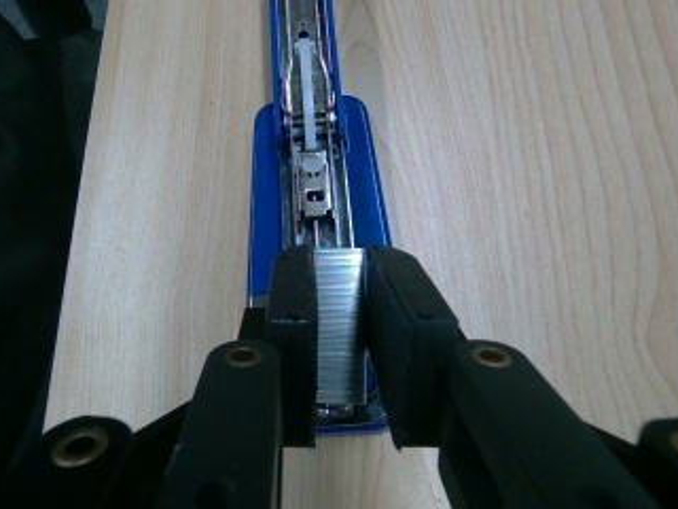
1. Is it the case that the spot at pixel (609, 92) is closer to the camera than the open stapler at (314, 181)?
no
2. Checking: how far is the spot at pixel (242, 274) from my camera right now in meters? No need to be exact.
around 0.18 metres
3. Measure the straight-line distance from the open stapler at (314, 181) to the spot at pixel (221, 340). [meters] No need to be exact.
around 0.07 metres
4. Need depth of the spot at pixel (215, 293) from the camera. [meters] No need to be exact.
around 0.18 metres
